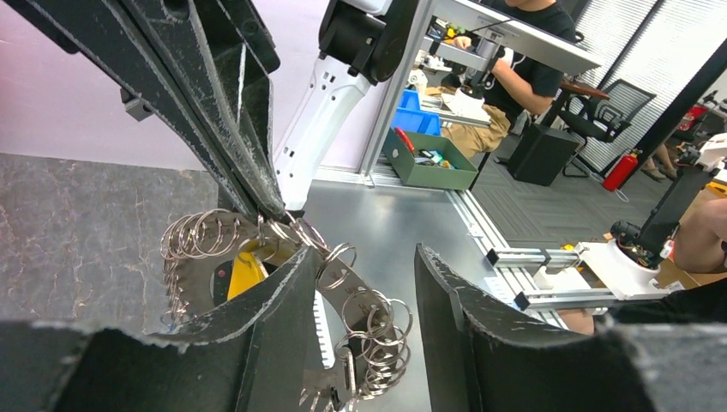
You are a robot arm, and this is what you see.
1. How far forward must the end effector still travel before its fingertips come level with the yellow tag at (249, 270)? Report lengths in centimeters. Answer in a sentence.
The axial distance from the jaws to the yellow tag at (249, 270) is 0.5 centimeters.
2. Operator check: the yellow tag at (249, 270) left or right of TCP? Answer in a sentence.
To line up with the yellow tag at (249, 270), the gripper must shift left.
